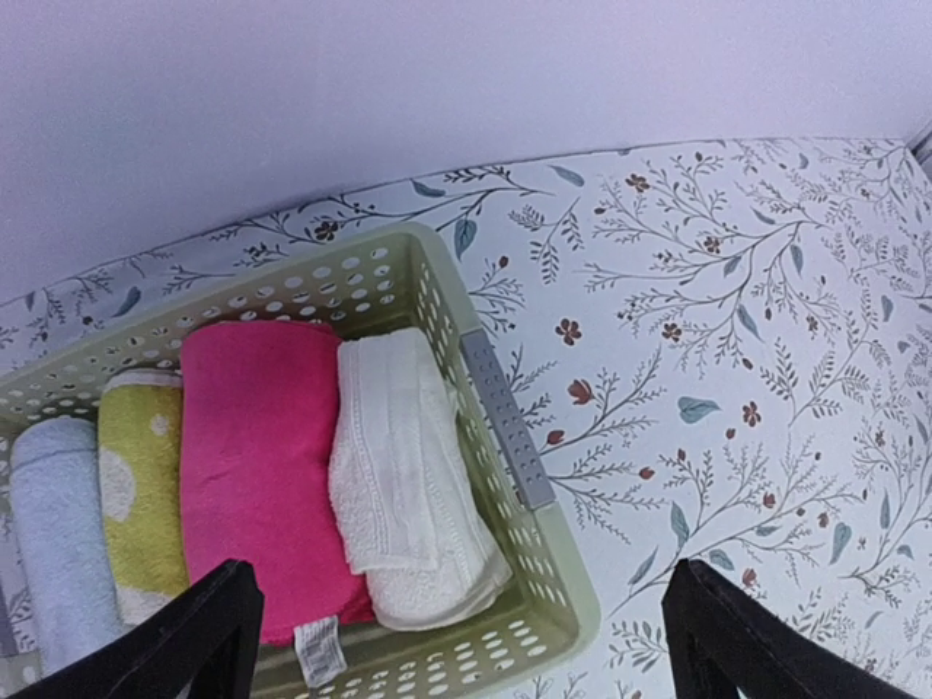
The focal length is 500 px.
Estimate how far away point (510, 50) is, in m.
0.26
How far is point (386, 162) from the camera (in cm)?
32.2
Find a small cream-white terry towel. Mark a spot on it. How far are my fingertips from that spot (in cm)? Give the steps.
Where the fingertips would meet: pixel (463, 593), depth ≈ 9.4 cm
Small cream-white terry towel: pixel (431, 561), depth ≈ 20.1 cm
Ahead = object depth - fingertip depth = 20.1 - 9.4 = 10.7 cm
Right of the fingertips ≈ -1.3 cm
Down from the fingertips ≈ 4.3 cm
Distance = sqrt(ahead^2 + right^2 + down^2) = sqrt(10.7^2 + (-1.3)^2 + 4.3^2) = 11.6 cm
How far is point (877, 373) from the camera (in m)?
0.32
